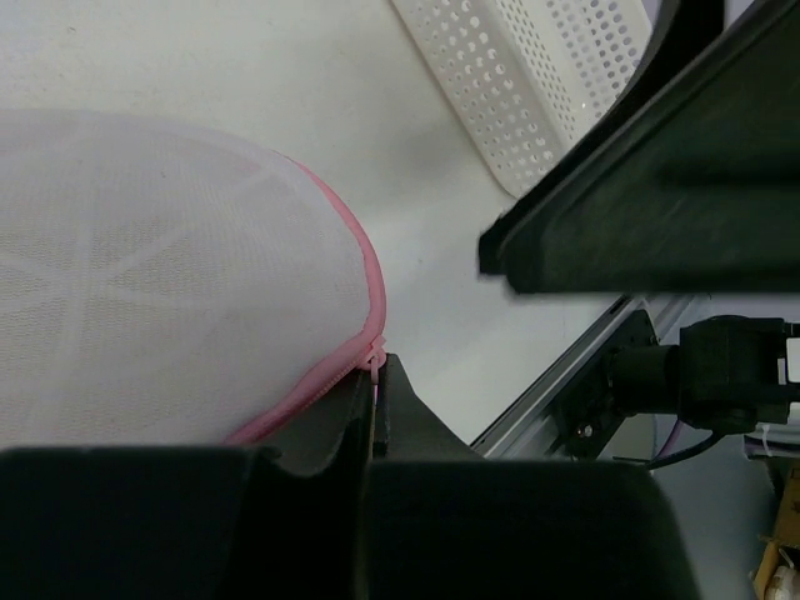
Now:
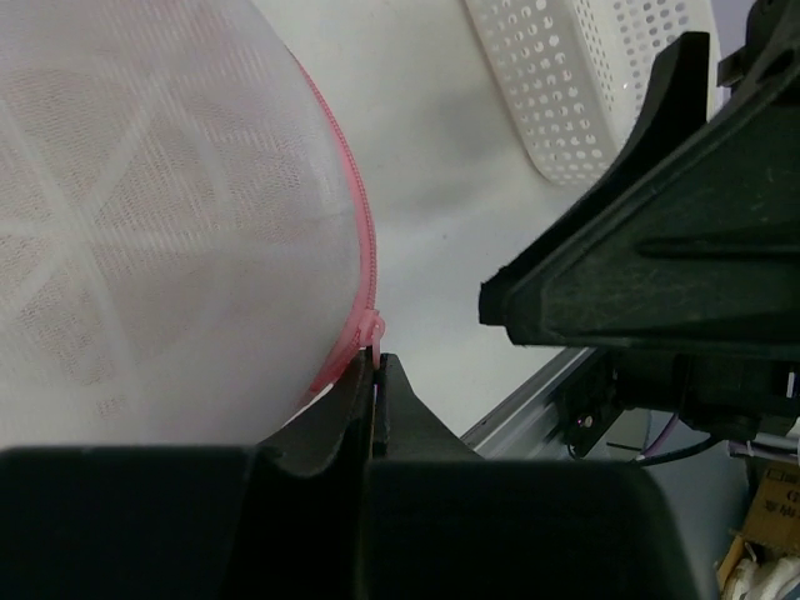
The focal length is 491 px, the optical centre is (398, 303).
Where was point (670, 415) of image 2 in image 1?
[674, 418]
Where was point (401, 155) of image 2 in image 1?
[370, 188]
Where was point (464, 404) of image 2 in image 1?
[457, 422]
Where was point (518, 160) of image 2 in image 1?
[485, 183]
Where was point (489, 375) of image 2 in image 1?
[480, 391]
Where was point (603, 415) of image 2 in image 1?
[603, 424]
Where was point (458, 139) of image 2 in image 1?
[423, 168]
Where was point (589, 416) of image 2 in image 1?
[588, 426]
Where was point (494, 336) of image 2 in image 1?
[485, 354]
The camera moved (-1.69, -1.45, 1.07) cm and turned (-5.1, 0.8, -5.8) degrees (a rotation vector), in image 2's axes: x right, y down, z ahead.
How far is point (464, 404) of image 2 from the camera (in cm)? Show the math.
Match in image 1: (457, 422)
Lens distortion: small
With the camera's turn undone = (457, 422) rotated by (5.1, -0.8, 5.8) degrees = (439, 381)
Shift in x = 439 - 464 = -25 px
Pixels from centre = 439 - 398 = 41 px
Depth = (focal length × move right - pixels from centre × move ahead) / shift = (491 × (-1.69) - 41 × 1.07) / (-25) = (-829.79 - 43.87) / (-25) = -873.66 / (-25) = 34.9 cm
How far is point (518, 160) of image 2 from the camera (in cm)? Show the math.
Match in image 1: (485, 183)
Lens distortion: small
With the camera's turn undone = (485, 183) rotated by (5.1, -0.8, 5.8) degrees = (494, 145)
Shift in x = 494 - 518 = -24 px
Pixels from centre = 494 - 398 = 96 px
Depth = (focal length × move right - pixels from centre × move ahead) / shift = (491 × (-1.69) - 96 × 1.07) / (-24) = (-829.79 - 102.72) / (-24) = -932.51 / (-24) = 38.9 cm
